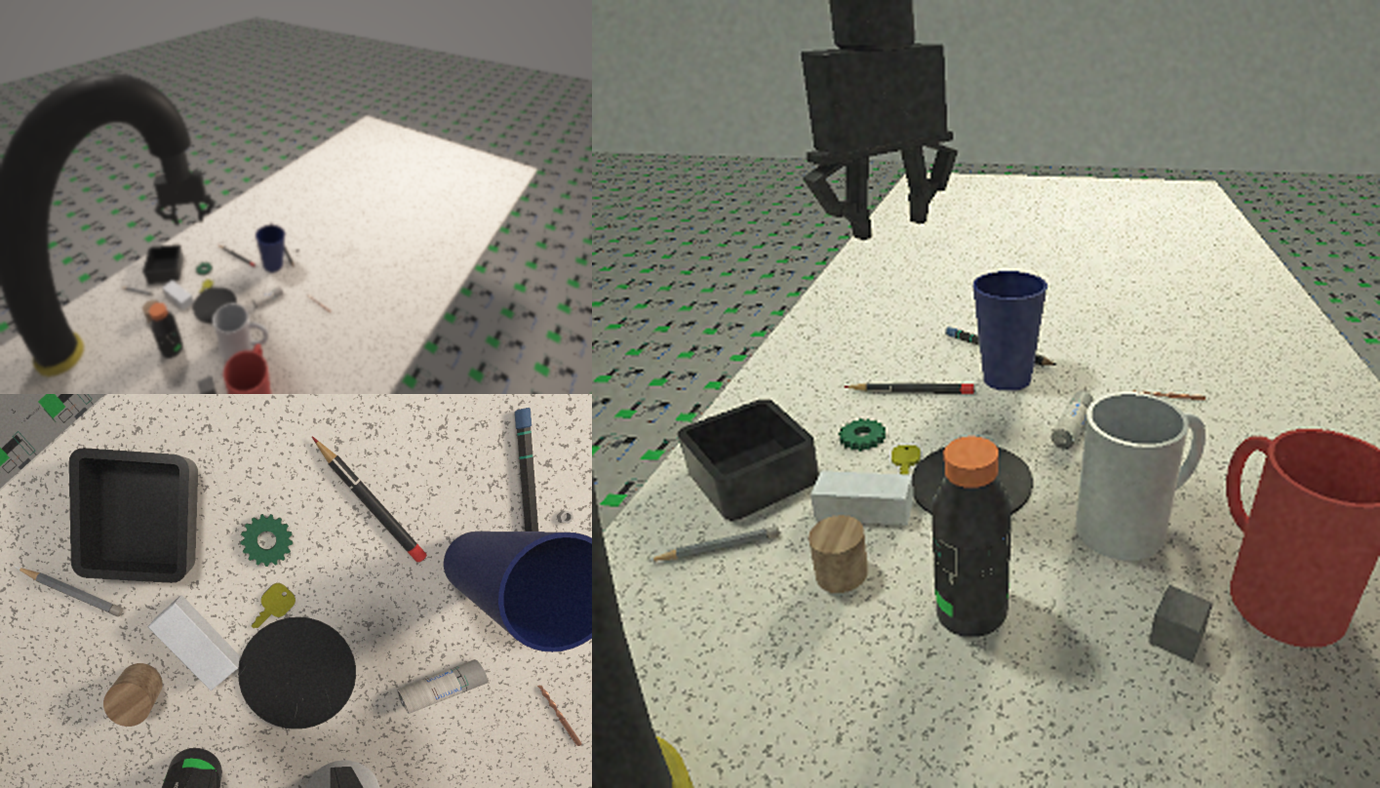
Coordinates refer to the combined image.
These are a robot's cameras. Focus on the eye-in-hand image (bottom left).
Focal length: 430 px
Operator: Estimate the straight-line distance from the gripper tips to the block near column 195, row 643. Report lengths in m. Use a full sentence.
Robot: From the fingertips, the distance to the block near column 195, row 643 comes to 0.187 m.
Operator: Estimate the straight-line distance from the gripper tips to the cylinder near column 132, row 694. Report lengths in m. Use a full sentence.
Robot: From the fingertips, the distance to the cylinder near column 132, row 694 comes to 0.204 m.
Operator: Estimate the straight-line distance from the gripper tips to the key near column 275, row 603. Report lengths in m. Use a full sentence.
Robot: From the fingertips, the distance to the key near column 275, row 603 comes to 0.200 m.
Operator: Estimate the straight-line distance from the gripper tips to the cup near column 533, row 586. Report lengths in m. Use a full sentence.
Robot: From the fingertips, the distance to the cup near column 533, row 586 comes to 0.252 m.
